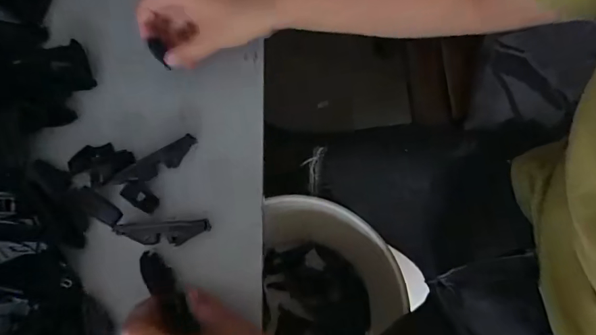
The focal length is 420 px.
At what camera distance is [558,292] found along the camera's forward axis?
34.7 centimetres

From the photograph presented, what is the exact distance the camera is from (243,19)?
1.218 ft

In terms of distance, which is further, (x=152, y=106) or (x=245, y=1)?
(x=152, y=106)

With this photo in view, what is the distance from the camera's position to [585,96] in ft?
0.963

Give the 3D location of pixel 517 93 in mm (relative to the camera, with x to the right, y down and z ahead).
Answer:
(284, -96, 548)

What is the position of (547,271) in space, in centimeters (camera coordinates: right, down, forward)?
(21.0, 8.8, 35.7)

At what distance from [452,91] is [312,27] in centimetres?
28.0

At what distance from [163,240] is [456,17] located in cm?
32.7

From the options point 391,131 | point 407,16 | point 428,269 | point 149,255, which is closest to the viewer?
point 149,255

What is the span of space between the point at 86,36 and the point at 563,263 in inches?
19.48

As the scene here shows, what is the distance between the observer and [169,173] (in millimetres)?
387

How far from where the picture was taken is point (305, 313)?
840mm

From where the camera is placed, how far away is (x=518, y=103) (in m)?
0.544

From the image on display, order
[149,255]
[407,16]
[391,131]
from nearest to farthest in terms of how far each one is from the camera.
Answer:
[149,255], [407,16], [391,131]

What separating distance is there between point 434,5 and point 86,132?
34.6cm

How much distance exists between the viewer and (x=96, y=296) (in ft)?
1.154

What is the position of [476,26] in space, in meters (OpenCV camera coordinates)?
(0.165, -0.131, 0.391)

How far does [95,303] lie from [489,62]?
54.8cm

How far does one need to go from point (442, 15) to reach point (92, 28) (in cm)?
35.1

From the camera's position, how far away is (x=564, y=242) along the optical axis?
34.7 centimetres

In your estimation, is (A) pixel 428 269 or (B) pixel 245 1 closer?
(B) pixel 245 1

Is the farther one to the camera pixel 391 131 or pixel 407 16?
pixel 391 131

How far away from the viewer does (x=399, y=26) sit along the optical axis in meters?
0.403
